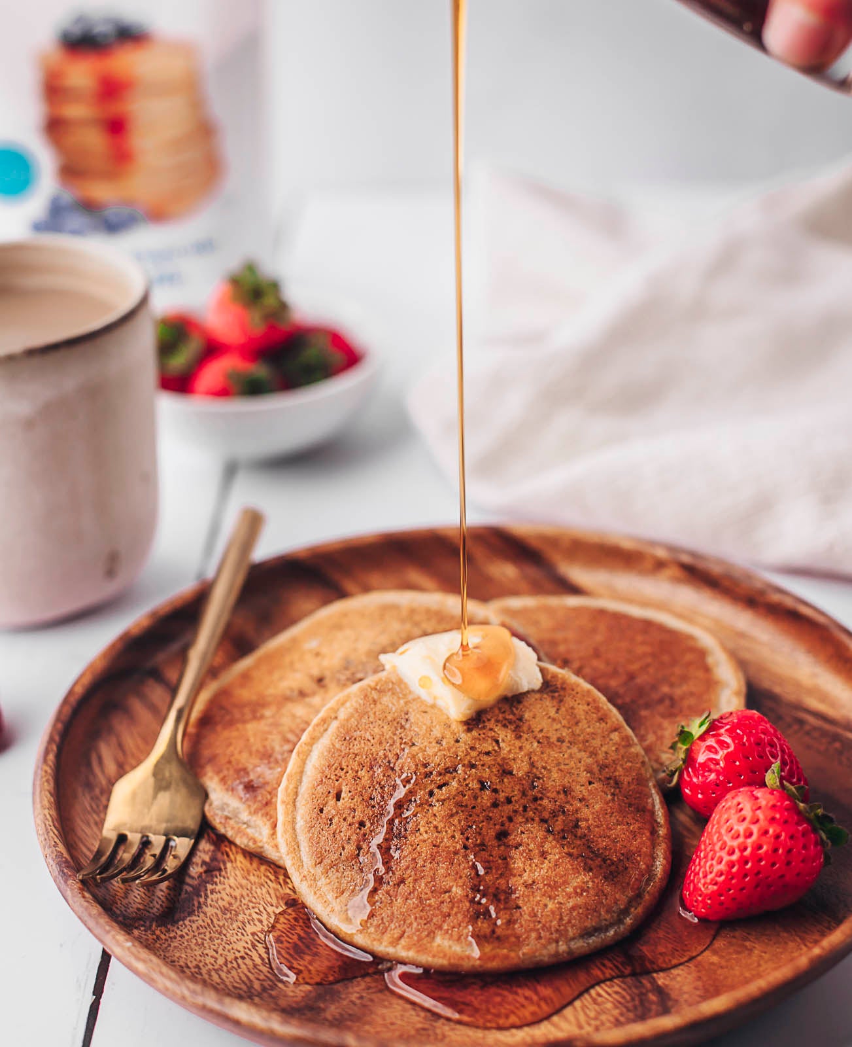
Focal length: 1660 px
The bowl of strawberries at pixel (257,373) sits 70.6 centimeters from the camera.
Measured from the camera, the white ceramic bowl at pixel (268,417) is 69.0 centimeters away.
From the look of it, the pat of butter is 49.0 centimeters from the camera.
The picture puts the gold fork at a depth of 49.6 centimeters.
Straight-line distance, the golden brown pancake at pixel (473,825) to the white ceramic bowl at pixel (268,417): 27.1 centimeters.
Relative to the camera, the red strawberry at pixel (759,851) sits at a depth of 44.2 centimeters.
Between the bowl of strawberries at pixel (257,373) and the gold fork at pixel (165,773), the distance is 25.1 centimeters.
